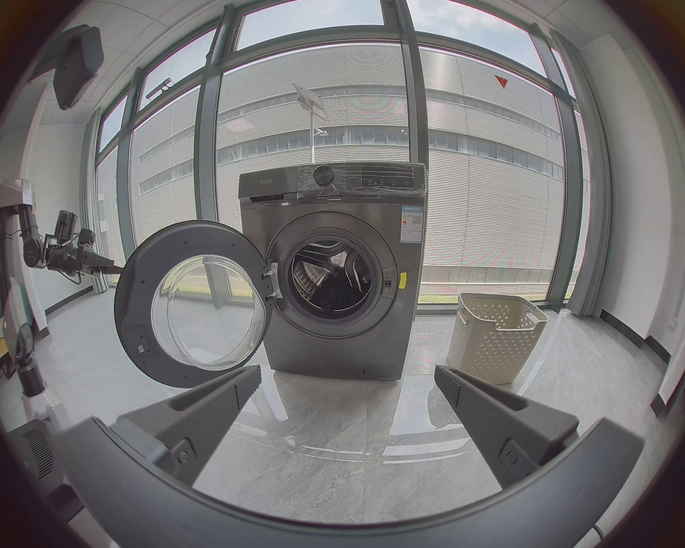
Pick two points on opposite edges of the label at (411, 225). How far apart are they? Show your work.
Real span ≈ 10.8 cm
Opposite edges: (411, 243), (412, 206)
Span in the image = √((412 - 411)² + (243 - 206)²) = 37 px
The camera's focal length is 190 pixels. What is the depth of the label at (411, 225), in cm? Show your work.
Depth = focal length · real span / span in the image = 190 · 10.8 / 37 = 55.5 cm
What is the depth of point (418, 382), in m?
0.709
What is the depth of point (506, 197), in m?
0.968
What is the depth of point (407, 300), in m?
0.595
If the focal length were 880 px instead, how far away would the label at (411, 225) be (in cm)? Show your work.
Depth = focal length · real span / span in the image = 880 · 10.8 / 37 = 256.9 cm
